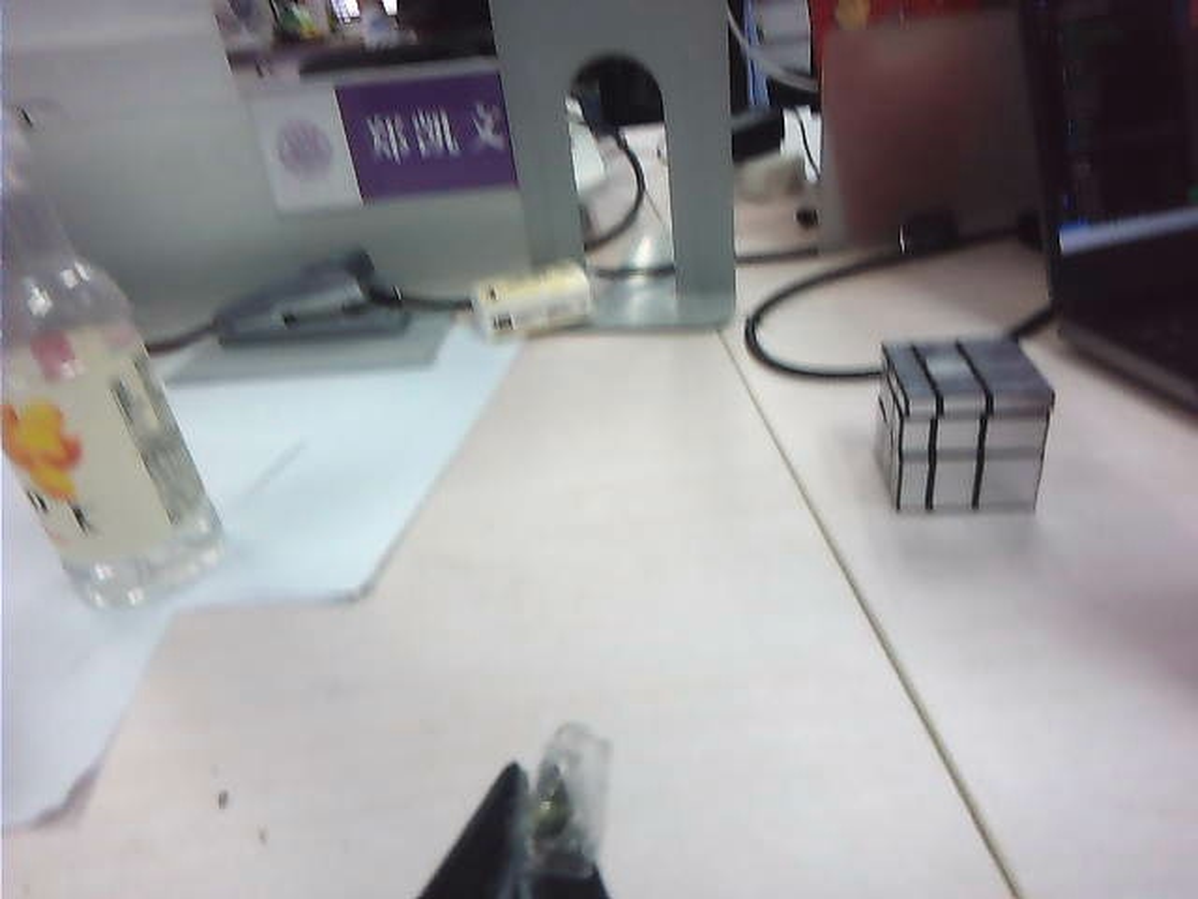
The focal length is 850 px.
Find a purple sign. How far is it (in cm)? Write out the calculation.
Location: (422, 135)
Edges: (348, 143), (507, 126)
Size in pixels = √((507 - 348)² + (143 - 126)²) = 160 px
Physical size ≈ 11.0 cm
Depth = focal length · physical size / size in pixels = 850 · 11.0 / 160 = 58.4 cm
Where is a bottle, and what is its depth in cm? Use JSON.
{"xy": [98, 454], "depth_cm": 34.0}
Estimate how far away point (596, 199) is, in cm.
83.9
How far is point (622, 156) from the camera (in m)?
0.973
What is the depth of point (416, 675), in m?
0.318
